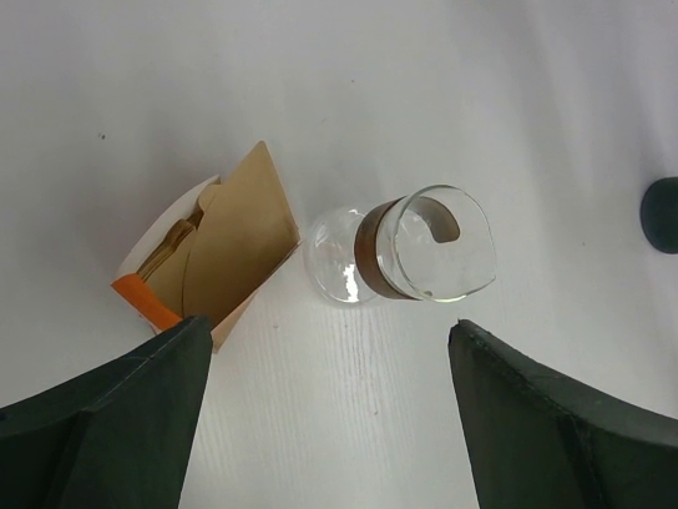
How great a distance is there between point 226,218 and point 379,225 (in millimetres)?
97

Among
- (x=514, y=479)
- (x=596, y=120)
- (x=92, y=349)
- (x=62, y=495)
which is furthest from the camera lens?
(x=596, y=120)

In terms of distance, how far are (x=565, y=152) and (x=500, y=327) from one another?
0.20 metres

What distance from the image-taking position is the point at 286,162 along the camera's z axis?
1.321 feet

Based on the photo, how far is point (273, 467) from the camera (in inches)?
14.96

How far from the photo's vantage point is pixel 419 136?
45.7 centimetres

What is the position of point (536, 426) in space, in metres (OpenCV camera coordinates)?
(0.035, 0.030, 0.086)

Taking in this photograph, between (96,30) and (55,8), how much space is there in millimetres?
29

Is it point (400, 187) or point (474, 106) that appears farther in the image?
point (474, 106)

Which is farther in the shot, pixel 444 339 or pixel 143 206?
pixel 444 339

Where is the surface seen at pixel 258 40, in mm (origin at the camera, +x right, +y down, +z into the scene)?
(-66, -175, 401)

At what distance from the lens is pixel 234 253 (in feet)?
1.09

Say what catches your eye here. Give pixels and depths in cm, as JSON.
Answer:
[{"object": "worktop", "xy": [106, 70], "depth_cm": 35.2}, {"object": "box", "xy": [246, 238], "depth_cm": 33.4}, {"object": "carafe", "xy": [411, 251], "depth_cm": 31.3}, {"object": "boxed filter", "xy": [175, 251], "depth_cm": 28.4}]

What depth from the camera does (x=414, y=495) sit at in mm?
429

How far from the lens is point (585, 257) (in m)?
0.53

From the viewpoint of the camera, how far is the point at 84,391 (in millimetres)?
87

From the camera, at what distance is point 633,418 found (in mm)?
77

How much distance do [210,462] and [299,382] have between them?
9.1 centimetres
